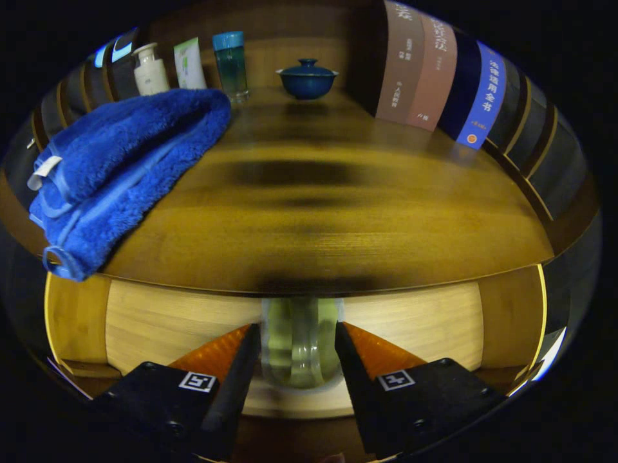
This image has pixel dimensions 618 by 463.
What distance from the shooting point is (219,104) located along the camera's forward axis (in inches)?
5.07

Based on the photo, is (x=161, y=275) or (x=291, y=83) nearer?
(x=161, y=275)

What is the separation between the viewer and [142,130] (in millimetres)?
83

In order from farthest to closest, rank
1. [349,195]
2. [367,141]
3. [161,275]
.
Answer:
[367,141] > [349,195] > [161,275]

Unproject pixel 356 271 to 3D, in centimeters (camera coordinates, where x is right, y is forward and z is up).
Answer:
(2.3, 9.9, -2.2)

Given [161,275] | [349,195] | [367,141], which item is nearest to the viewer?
[161,275]

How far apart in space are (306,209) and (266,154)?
0.067m

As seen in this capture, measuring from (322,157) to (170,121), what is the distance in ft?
0.372

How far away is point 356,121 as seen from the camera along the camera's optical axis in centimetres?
18.7

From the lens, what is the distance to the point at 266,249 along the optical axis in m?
0.104

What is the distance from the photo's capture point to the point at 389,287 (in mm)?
94

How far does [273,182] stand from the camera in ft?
0.423

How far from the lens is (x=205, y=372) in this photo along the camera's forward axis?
6.3 cm

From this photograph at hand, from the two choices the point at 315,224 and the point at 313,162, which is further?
the point at 313,162

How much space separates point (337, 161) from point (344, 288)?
101 millimetres

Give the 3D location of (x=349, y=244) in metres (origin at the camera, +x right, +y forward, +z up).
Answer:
(0.021, 0.107, -0.008)

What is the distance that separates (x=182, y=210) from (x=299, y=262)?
0.082 m

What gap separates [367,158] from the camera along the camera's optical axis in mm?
150

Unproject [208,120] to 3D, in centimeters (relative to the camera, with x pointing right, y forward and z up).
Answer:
(-7.8, 13.2, 10.3)

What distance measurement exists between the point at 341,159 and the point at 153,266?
14.8 centimetres

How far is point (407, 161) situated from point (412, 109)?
8.7cm

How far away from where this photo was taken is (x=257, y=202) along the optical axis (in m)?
0.120

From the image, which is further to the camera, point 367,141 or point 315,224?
point 367,141
